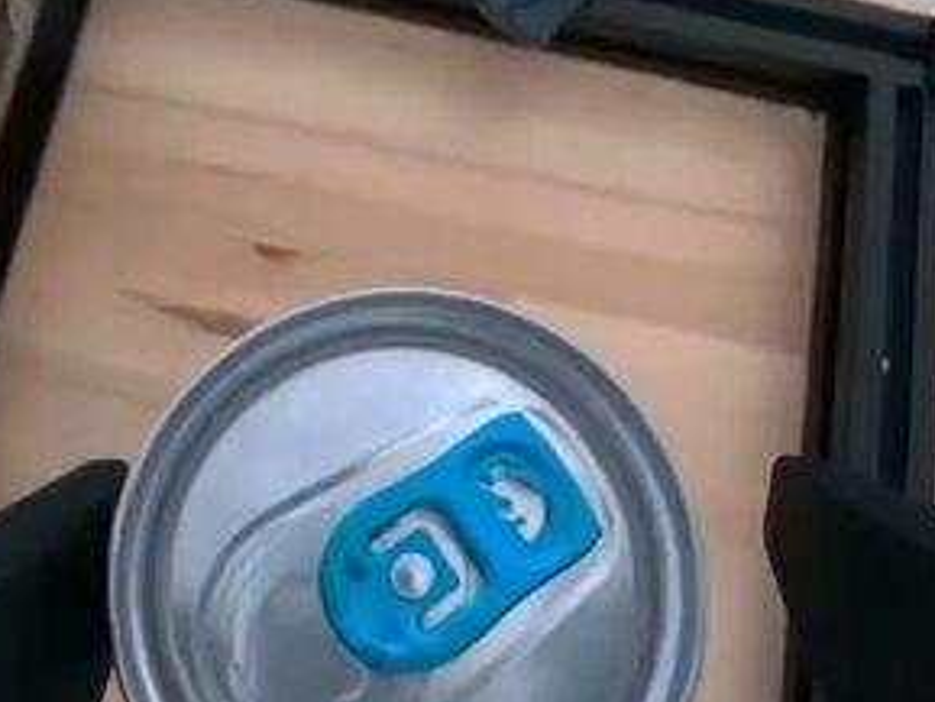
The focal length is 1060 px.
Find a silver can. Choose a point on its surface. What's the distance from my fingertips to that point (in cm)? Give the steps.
Where the fingertips would meet: at (467, 493), depth ≈ 10.9 cm
Silver can: at (406, 587), depth ≈ 9.3 cm
Forward = object depth − fingertip depth = 9.3 − 10.9 = -1.6 cm
Right of the fingertips ≈ -0.7 cm
Down from the fingertips ≈ 0.6 cm
Total distance = √(forward² + right² + down²) = √((-1.6)² + (-0.7)² + 0.6²) = 1.8 cm
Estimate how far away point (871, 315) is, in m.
0.245
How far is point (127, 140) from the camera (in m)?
0.247
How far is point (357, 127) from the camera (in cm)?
25.5
